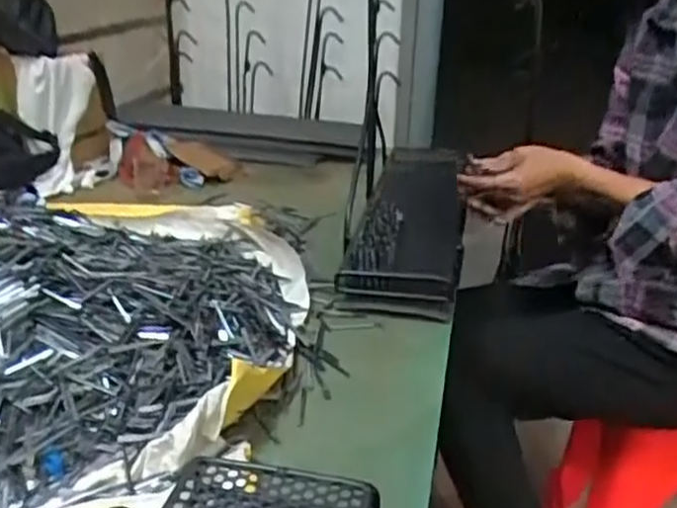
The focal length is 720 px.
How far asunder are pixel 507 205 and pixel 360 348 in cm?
29.6

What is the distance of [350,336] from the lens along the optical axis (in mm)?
897

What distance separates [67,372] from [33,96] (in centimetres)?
87.4

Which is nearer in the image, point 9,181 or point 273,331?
point 273,331

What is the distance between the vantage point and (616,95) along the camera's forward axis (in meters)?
1.132

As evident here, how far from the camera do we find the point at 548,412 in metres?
1.056

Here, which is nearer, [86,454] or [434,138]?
[86,454]

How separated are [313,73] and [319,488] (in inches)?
74.54

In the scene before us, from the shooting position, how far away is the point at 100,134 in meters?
1.557

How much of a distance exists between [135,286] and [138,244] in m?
0.180

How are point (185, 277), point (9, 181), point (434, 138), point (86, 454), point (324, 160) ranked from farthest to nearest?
point (434, 138), point (324, 160), point (9, 181), point (185, 277), point (86, 454)

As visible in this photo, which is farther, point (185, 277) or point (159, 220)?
point (159, 220)

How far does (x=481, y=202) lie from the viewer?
3.255 ft

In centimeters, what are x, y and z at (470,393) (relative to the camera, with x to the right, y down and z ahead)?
(18.1, 19.2, 99.9)

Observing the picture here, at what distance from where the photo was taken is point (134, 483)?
1.982 ft

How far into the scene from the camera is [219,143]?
1.714 metres

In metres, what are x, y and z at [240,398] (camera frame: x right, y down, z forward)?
(-0.097, 0.144, 0.708)

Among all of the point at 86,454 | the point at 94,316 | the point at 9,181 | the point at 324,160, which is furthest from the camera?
the point at 324,160

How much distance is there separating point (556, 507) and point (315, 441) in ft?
2.016

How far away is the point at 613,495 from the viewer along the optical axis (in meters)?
1.080

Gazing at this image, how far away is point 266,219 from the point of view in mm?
1290

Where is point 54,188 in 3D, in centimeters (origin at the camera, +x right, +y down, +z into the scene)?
(-56.0, -13.0, 138.7)

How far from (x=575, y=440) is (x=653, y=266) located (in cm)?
31.7
